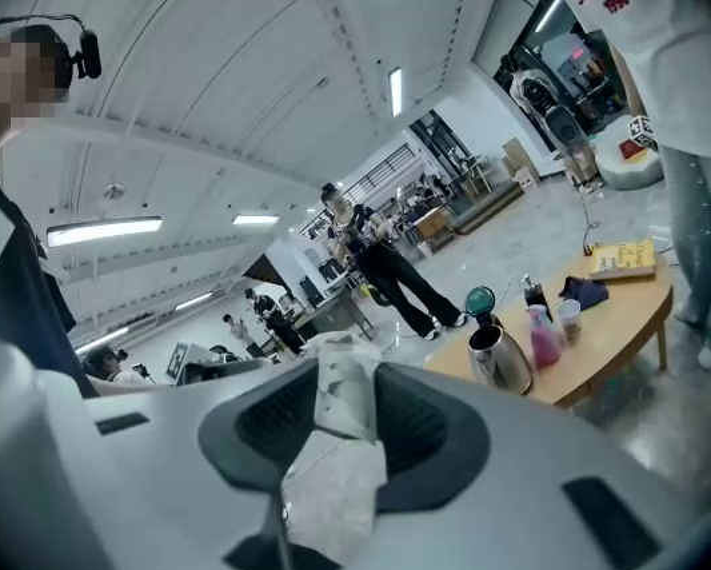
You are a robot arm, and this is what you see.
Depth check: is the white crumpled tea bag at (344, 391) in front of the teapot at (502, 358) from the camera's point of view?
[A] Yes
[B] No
[A] Yes
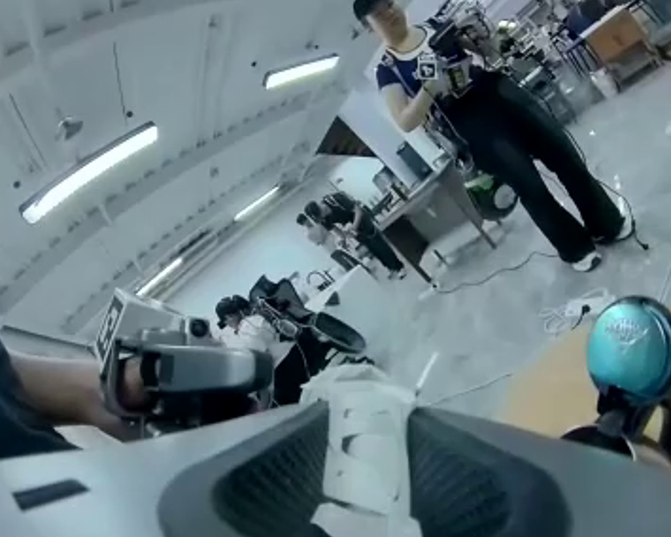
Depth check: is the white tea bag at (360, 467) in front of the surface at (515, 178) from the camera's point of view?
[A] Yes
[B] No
[A] Yes
